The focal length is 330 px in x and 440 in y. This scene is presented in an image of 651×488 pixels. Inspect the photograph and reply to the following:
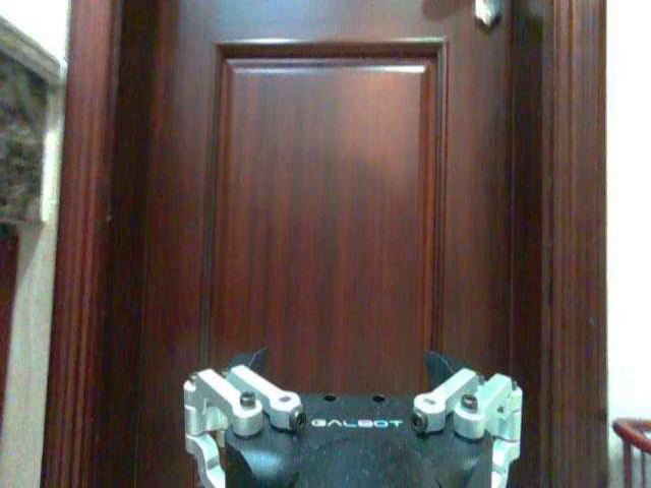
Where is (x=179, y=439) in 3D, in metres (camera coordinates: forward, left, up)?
(0.605, 0.282, -0.269)

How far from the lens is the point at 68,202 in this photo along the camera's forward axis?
1.722 feet

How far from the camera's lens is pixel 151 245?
0.621 m

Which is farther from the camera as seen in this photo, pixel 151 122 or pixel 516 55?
pixel 151 122

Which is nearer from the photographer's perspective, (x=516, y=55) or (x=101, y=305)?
(x=101, y=305)

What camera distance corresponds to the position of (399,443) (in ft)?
0.381

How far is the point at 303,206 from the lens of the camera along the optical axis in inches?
23.96

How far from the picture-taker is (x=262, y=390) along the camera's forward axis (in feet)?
0.455

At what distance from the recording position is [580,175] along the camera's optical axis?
46.0 centimetres

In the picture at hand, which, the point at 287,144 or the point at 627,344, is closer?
the point at 627,344

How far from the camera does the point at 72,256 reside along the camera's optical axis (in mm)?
518

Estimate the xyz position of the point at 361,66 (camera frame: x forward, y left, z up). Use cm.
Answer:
(61.2, -5.4, 24.8)

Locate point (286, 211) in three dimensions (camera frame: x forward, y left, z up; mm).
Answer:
(611, 85, 46)

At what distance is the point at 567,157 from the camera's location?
0.466m

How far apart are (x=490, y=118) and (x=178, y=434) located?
71.0 centimetres

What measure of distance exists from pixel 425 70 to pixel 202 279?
1.641 feet

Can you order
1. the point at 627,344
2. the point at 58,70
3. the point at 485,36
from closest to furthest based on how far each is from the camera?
the point at 627,344, the point at 58,70, the point at 485,36

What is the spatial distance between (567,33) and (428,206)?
0.877ft

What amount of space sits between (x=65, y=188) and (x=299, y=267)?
15.40 inches

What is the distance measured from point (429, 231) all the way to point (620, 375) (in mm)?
301

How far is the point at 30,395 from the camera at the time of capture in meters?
0.526

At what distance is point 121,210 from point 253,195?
8.77 inches

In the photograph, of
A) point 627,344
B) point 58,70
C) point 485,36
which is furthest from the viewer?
point 485,36
